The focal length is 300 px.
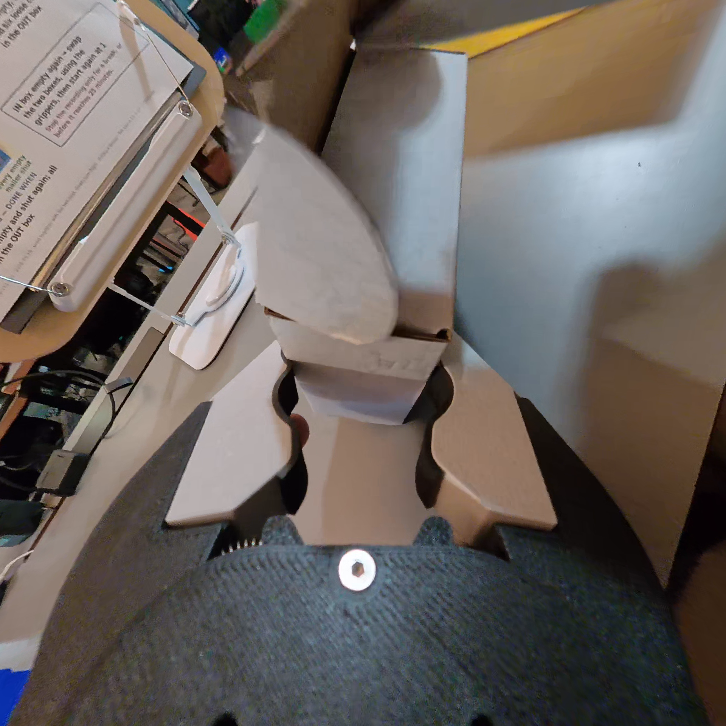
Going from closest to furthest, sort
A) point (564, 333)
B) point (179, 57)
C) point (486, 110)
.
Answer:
point (564, 333) → point (486, 110) → point (179, 57)

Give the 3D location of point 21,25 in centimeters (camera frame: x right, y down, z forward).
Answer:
(-26.3, -26.0, 23.5)

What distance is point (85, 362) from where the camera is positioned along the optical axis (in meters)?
2.480

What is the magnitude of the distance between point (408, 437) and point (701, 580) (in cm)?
11.3

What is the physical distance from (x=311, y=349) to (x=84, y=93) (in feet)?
1.107

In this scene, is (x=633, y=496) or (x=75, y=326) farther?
(x=75, y=326)

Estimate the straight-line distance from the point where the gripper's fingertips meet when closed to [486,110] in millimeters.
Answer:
241

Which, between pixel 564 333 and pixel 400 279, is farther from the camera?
pixel 564 333

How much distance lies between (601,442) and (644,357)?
0.130 feet

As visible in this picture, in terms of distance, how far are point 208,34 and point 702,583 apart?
3800 mm

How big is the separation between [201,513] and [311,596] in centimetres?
3.0

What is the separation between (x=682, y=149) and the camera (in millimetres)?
149

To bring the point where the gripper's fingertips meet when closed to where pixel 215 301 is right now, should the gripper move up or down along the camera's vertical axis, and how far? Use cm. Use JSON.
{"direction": "up", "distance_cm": 6.6}

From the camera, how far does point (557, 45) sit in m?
0.235

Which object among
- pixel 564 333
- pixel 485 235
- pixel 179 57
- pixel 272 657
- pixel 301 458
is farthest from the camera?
pixel 179 57

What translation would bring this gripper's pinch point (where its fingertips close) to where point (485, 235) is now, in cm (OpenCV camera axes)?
(8.0, -6.9, 4.6)

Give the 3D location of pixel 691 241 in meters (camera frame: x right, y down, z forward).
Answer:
(0.142, -0.052, 0.132)

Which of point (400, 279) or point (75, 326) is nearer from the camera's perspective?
point (400, 279)

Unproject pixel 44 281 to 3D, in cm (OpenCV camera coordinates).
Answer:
(-25.3, -6.5, 24.1)

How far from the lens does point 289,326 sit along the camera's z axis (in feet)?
0.297

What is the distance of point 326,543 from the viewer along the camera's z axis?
173 millimetres

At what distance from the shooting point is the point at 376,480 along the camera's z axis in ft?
0.560

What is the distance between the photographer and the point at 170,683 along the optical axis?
0.129ft

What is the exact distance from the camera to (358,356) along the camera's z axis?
97mm

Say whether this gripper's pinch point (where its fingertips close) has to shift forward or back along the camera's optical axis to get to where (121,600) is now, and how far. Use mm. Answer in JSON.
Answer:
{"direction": "back", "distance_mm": 103}

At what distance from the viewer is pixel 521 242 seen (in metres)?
0.180

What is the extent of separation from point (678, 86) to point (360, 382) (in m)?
0.237
